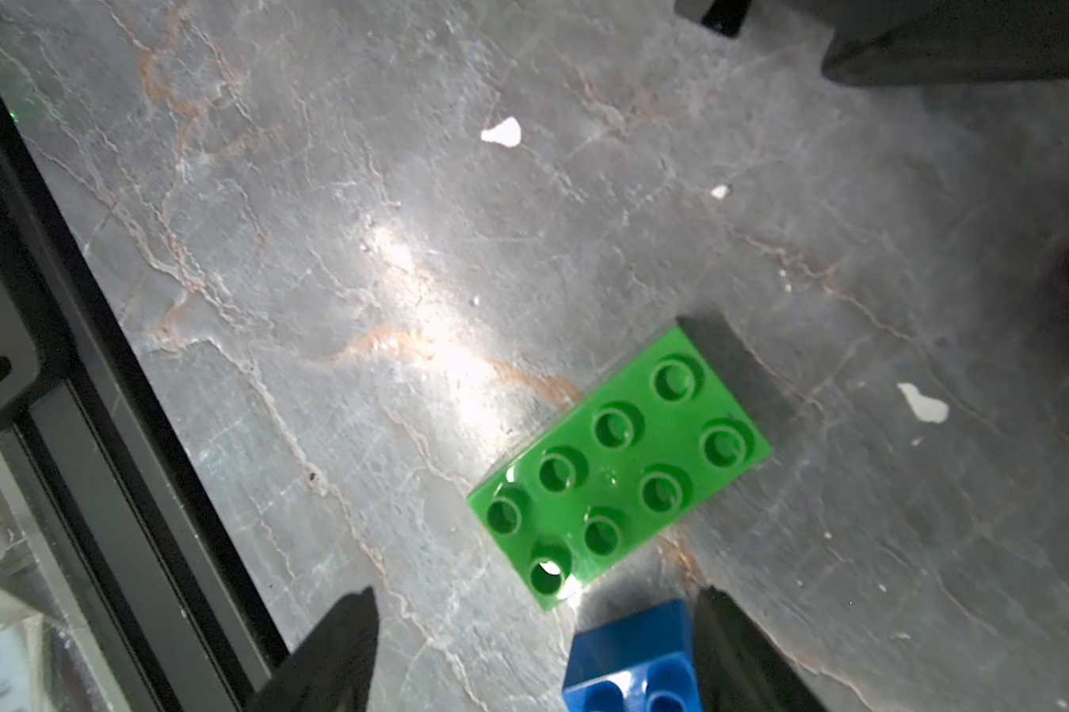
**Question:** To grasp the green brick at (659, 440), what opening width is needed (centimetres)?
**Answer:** roughly 3 centimetres

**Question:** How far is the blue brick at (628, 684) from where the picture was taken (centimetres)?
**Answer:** roughly 12 centimetres

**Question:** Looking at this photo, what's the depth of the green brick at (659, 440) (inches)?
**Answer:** roughly 5 inches

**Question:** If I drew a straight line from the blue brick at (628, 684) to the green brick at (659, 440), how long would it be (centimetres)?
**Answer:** roughly 6 centimetres

